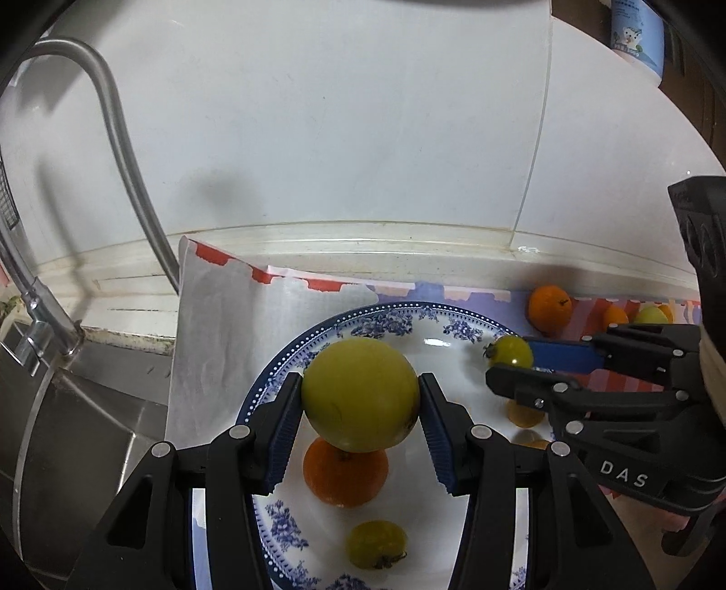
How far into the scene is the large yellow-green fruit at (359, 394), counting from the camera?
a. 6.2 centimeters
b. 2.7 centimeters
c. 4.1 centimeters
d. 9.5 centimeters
d.
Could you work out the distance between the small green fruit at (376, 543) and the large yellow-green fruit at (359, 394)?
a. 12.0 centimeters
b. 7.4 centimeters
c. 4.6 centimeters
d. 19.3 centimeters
b.
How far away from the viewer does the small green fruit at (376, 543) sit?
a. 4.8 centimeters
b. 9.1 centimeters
b.
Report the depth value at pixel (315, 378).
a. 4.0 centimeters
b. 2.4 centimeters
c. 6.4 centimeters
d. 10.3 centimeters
d.
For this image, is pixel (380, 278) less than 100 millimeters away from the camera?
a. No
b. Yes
a.
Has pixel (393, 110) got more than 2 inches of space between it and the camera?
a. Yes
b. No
a.
